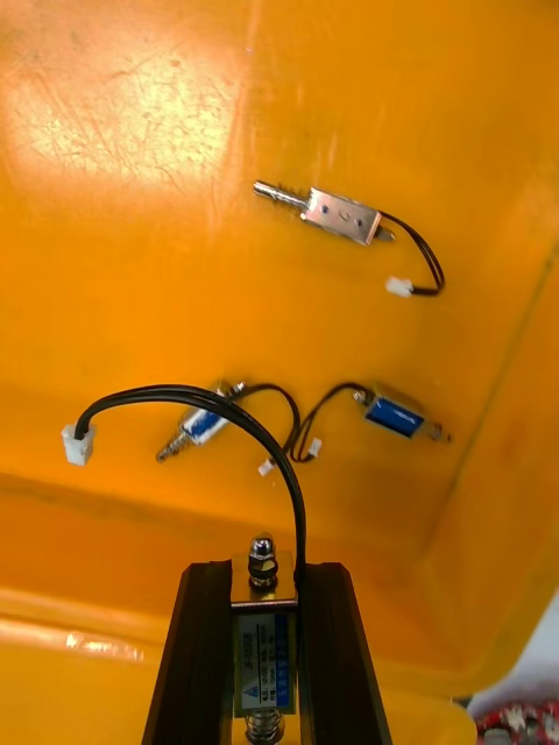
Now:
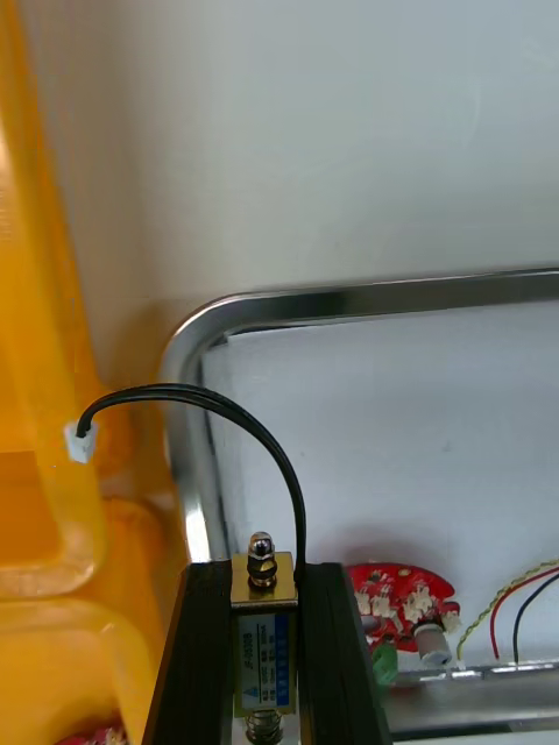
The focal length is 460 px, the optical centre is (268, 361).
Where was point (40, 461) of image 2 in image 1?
[505, 615]
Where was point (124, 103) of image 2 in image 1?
out of view
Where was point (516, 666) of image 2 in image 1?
out of view
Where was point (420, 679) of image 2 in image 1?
out of view
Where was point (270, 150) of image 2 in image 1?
out of view
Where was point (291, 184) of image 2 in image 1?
out of view
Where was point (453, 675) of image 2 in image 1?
out of view
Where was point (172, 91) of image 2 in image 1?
out of view
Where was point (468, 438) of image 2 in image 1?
out of view
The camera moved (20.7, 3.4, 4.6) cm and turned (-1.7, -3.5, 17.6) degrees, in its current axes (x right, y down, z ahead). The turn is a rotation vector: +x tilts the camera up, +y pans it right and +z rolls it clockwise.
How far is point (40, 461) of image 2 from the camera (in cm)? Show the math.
Same point in image 1: (505, 615)
Lens distortion: small
Corrected for the turn = (505, 615) rotated by (1.7, 3.5, -17.6) degrees = (604, 518)
Disparity in x = 604 - 40 = 564 px
Pixels from centre = 604 - 268 = 336 px
Depth = (focal length × move right - pixels from centre × move ahead) / disparity = (460 × 20.7 - 336 × 4.6) / 564 = (9522 - 1545.6) / 564 = 7976.4 / 564 = 14.1 cm
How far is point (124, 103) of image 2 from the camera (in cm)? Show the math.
Same point in image 1: out of view, so can't triangulate
Depth ≈ 16.4 cm
